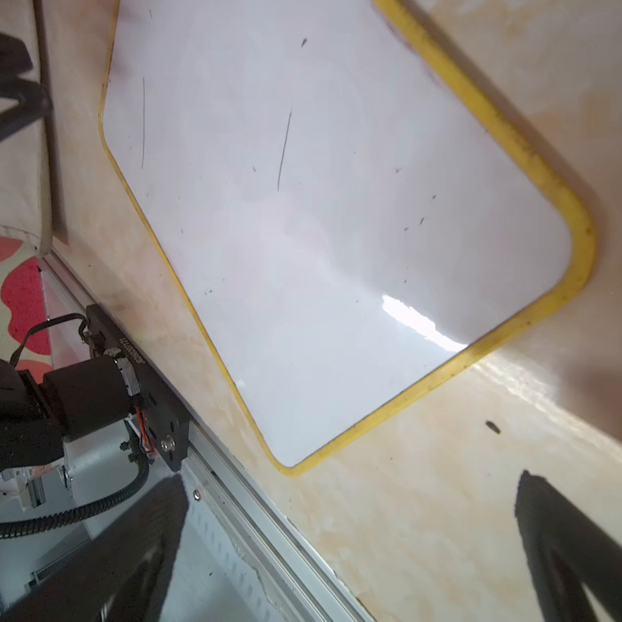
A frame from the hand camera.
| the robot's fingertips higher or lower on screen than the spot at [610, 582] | higher |
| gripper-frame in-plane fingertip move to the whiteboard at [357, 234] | right: 0.004 m / up: 0.045 m |
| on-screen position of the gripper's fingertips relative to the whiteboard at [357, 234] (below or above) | below |
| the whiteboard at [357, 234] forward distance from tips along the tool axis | 0.087 m |
